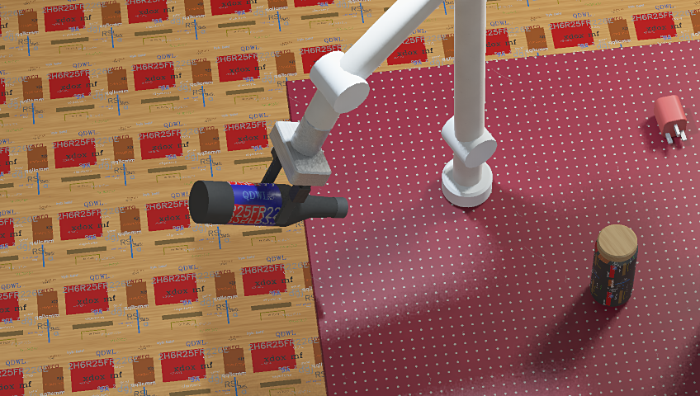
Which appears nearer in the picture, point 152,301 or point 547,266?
point 547,266

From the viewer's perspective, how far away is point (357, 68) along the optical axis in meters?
3.759

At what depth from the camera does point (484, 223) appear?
4183mm

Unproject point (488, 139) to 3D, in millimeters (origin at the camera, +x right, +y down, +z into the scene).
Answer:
(201, -86, 4084)

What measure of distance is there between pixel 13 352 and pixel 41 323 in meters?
0.073

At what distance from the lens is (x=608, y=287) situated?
4.053m

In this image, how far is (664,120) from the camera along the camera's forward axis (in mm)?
4238

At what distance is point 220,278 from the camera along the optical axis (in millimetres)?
4912

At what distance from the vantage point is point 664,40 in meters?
5.198

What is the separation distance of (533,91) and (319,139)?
1.945ft

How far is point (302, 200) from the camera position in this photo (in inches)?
152.40

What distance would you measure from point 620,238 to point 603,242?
2.5 cm

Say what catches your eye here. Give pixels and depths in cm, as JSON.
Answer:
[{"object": "charger", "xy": [670, 117], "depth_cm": 423.7}]

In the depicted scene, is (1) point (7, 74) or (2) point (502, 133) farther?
(1) point (7, 74)

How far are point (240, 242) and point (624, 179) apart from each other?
0.952 metres

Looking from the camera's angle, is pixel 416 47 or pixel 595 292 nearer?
pixel 595 292

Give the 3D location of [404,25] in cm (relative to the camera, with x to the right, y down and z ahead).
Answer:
(7.3, -23.1, 374.5)

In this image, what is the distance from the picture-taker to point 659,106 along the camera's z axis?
4253 millimetres
